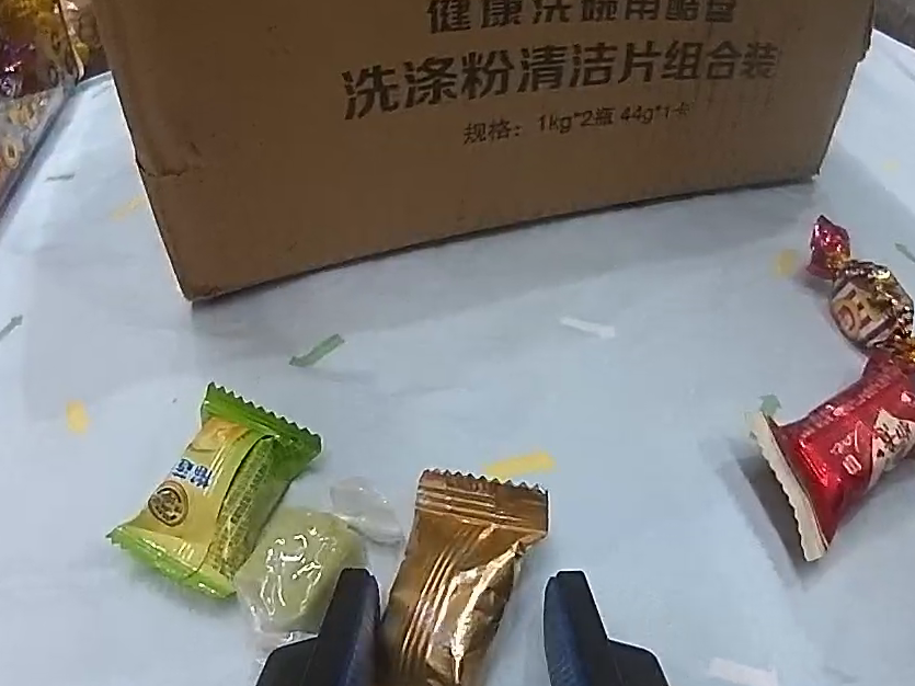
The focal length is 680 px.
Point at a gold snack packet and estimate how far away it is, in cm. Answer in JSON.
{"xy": [471, 535], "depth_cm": 12.1}
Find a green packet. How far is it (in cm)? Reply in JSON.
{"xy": [197, 525], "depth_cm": 12.7}
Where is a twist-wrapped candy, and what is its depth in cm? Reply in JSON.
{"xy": [873, 312], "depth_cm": 16.2}
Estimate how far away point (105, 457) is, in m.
0.149
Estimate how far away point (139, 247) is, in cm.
20.0
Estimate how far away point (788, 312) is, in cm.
17.9
